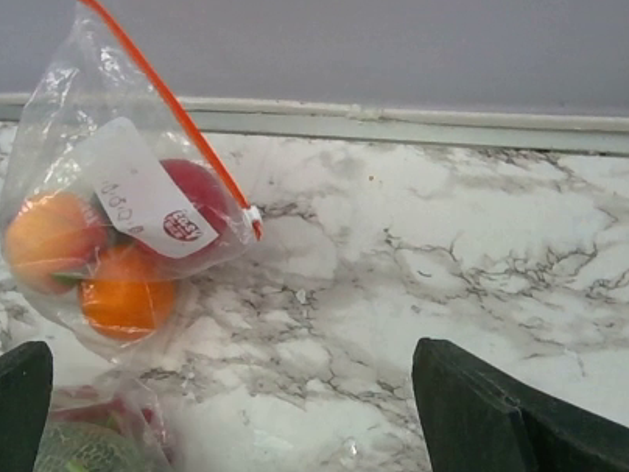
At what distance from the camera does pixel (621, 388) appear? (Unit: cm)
38.8 cm
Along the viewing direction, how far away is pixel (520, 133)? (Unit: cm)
49.1 cm
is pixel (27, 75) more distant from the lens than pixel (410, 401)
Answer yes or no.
yes
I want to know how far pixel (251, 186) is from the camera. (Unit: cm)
55.3 cm
